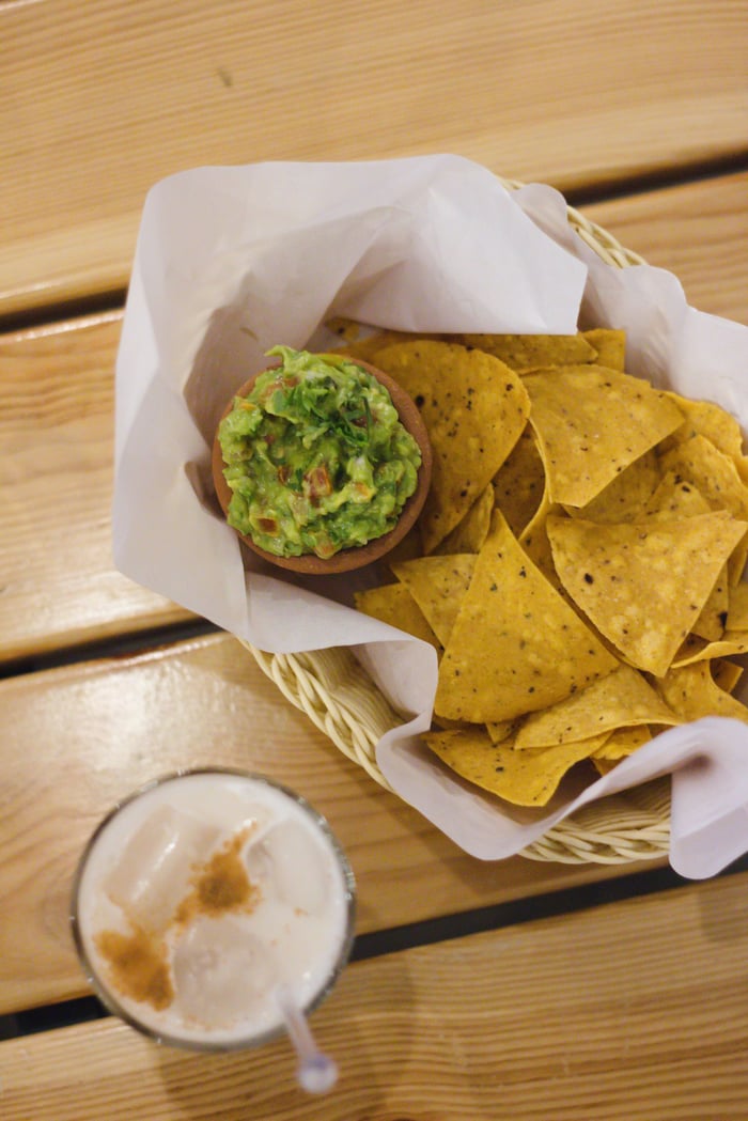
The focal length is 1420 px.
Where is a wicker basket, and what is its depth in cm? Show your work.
Location: (372, 712)
Edges: (501, 180), (529, 858)
Span in the image = sqrt((529 - 501)**2 + (858 - 180)**2) = 679 px
Real span ~ 22.8 cm
Distance = focal length * real span / span in the image = 1420 * 22.8 / 679 = 47.7 cm
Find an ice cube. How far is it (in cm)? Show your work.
Location: (158, 866)
Edges: (127, 916), (190, 815)
Span in the image = sqrt((190 - 127)**2 + (916 - 815)**2) = 119 px
Real span ~ 3.8 cm
Distance = focal length * real span / span in the image = 1420 * 3.8 / 119 = 45.3 cm
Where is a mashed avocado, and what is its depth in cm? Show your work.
Location: (315, 456)
Edges: (307, 351), (320, 555)
Span in the image = sqrt((320 - 307)**2 + (555 - 351)**2) = 204 px
Real span ~ 6.8 cm
Distance = focal length * real span / span in the image = 1420 * 6.8 / 204 = 47.3 cm
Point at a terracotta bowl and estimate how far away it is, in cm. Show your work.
Location: (362, 549)
Edges: (246, 543), (430, 447)
Span in the image = sqrt((430 - 246)**2 + (543 - 447)**2) = 208 px
Real span ~ 7.2 cm
Distance = focal length * real span / span in the image = 1420 * 7.2 / 208 = 49.2 cm
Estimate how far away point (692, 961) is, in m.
0.506
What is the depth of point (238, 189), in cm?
48.4
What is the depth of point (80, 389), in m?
0.532
